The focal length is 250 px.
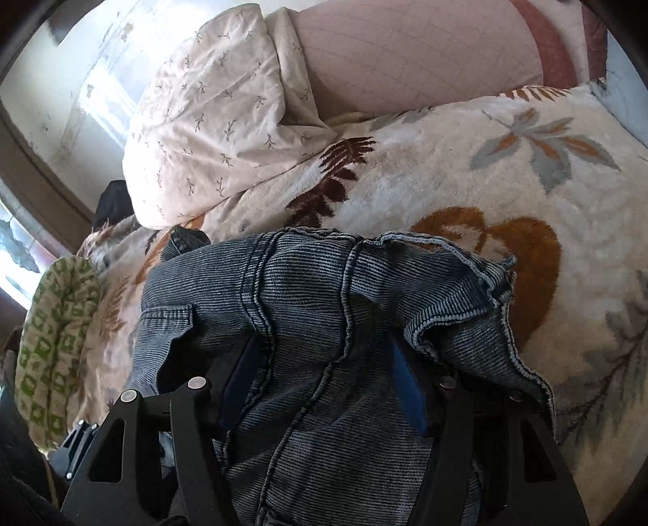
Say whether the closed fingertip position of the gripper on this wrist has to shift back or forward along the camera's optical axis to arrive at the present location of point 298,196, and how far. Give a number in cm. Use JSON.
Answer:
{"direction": "forward", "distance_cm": 9.8}

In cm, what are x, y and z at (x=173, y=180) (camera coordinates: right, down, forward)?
(-20.3, -12.3, 28.2)

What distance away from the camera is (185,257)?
0.444 feet

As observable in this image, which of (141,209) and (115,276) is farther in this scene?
(115,276)

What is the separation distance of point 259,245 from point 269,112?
19.4cm

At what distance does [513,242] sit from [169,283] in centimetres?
20.7

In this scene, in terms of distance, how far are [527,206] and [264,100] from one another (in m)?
0.273

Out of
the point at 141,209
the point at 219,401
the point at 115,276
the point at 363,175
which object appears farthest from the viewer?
the point at 115,276

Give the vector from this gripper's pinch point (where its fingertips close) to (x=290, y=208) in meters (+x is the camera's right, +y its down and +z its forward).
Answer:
(-0.029, -0.093, 0.092)

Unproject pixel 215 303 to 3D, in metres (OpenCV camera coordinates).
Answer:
(-0.053, 0.016, 0.115)

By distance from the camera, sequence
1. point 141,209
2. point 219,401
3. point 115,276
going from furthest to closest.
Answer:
point 115,276, point 141,209, point 219,401

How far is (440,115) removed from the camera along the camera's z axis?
0.218 metres

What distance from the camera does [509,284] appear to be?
0.225 ft

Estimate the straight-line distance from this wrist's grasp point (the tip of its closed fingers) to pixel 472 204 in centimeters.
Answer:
12.6

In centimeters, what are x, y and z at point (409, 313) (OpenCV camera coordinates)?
(3.4, 1.7, 9.2)

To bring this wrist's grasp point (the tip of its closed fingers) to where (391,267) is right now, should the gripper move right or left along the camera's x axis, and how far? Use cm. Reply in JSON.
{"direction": "right", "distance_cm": 2.5}

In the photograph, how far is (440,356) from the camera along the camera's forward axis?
0.269 feet

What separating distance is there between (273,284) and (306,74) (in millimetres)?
291

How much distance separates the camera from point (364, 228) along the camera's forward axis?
0.549ft

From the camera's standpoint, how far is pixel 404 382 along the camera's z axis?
0.263ft

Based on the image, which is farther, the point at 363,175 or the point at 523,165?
the point at 363,175

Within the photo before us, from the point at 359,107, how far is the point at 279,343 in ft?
0.994

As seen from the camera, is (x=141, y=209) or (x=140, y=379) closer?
(x=140, y=379)

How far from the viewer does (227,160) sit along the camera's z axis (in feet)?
0.858

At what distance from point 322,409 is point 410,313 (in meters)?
0.058

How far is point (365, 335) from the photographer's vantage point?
103 millimetres

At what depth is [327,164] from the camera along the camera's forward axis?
0.241m
